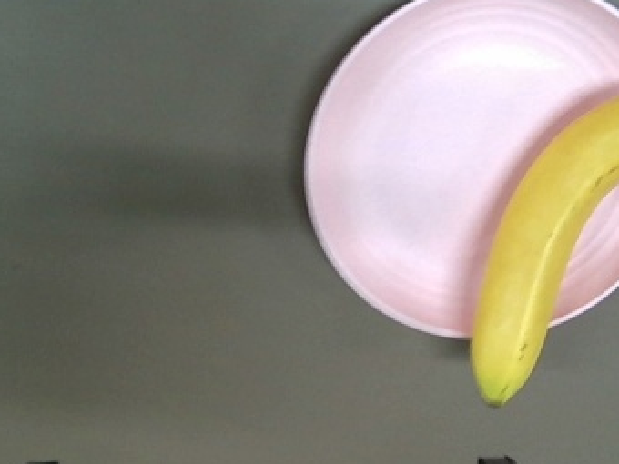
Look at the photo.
Question: What is the true 3D distance from point (230, 17) to point (503, 221)?
Answer: around 177 millimeters

Question: Please tell me the depth of the banana as seen from the camera.
Answer: around 346 millimeters

